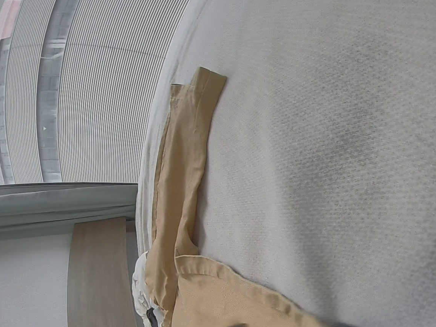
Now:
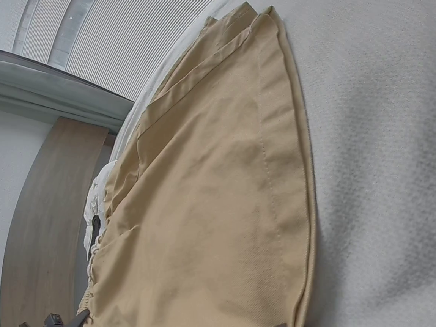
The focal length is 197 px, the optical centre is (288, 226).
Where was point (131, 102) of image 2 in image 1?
[134, 185]
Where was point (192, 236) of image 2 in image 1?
out of view
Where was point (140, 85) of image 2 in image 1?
[136, 166]
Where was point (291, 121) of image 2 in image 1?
moved
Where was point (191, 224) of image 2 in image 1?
out of view
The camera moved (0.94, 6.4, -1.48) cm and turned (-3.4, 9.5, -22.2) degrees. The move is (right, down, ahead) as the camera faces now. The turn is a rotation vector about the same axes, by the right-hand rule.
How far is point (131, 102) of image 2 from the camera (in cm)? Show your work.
In image 1: (134, 185)
Lens distortion: too large to triangulate
Depth by eye: about 90.7 cm
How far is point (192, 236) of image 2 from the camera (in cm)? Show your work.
In image 1: out of view, so can't triangulate
Depth by eye: about 12.1 cm
